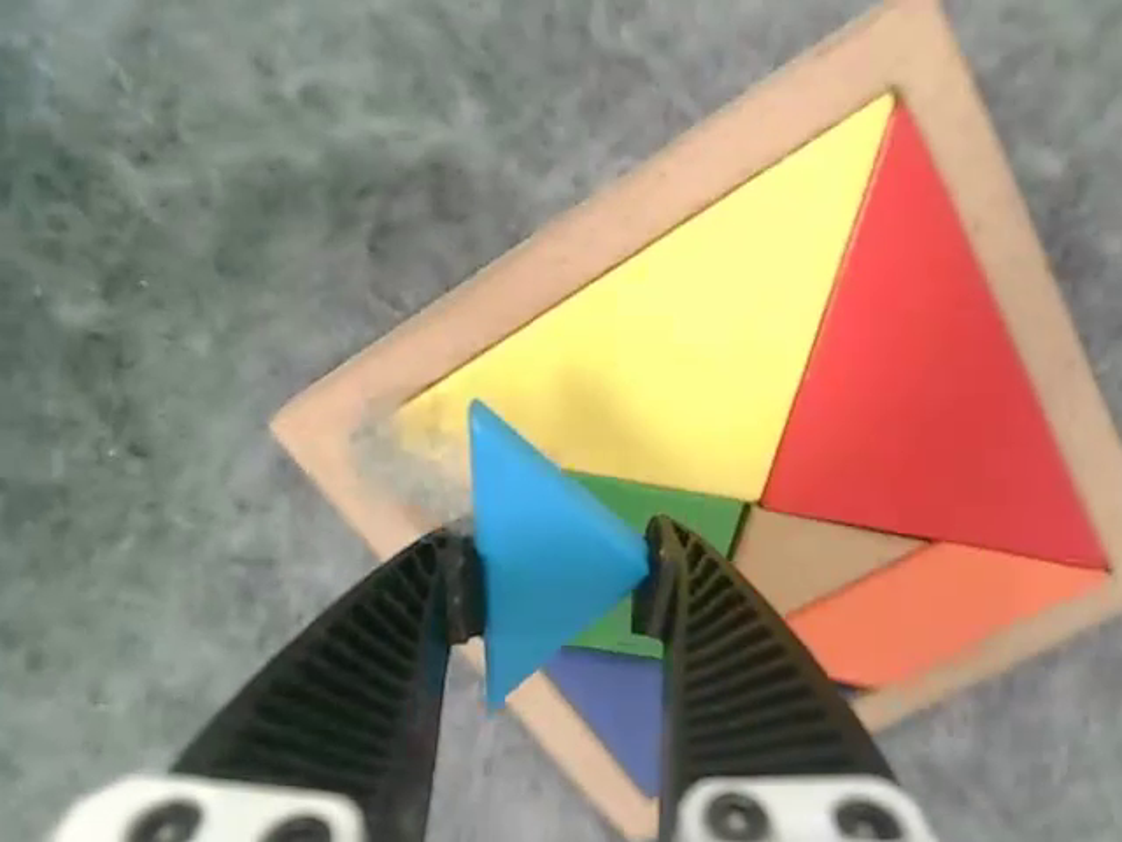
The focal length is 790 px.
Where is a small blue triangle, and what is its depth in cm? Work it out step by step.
Location: (563, 560)
Opposite edges: (481, 555), (644, 543)
Size in the image = √((644 − 481)² + (555 − 543)²) = 163 px
Physical size ≈ 2.4 cm
Distance from the camera = focal length × physical size / size in the image = 790 × 2.4 / 163 = 11.6 cm
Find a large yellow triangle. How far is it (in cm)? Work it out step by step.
Location: (656, 378)
Opposite edges: (639, 253), (772, 460)
Size in the image = √((772 − 639)² + (460 − 253)²) = 246 px
Physical size ≈ 4.4 cm
Distance from the camera = focal length × physical size / size in the image = 790 × 4.4 / 246 = 14.1 cm
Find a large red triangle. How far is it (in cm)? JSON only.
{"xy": [917, 434], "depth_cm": 14.0}
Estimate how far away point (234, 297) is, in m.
0.139
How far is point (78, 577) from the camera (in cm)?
15.7
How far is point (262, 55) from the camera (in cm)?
12.6
